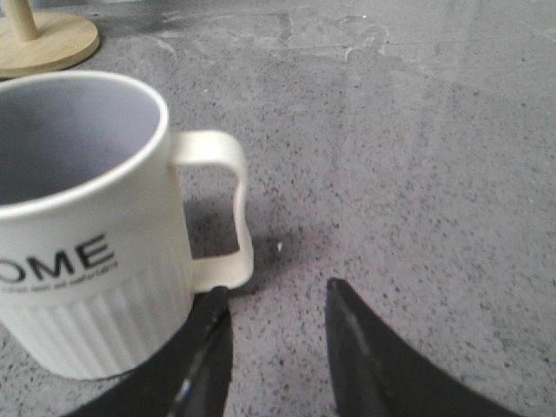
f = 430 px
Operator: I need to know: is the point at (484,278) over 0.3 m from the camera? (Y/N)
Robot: N
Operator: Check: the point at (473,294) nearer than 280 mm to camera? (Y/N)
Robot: Y
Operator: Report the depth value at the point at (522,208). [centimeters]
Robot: Close to 25.3 cm.
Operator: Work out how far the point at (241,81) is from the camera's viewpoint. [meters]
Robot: It's about 0.371 m away.
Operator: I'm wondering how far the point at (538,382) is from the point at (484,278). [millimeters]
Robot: It comes to 53 mm.
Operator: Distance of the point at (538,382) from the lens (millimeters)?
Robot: Estimated at 175 mm.
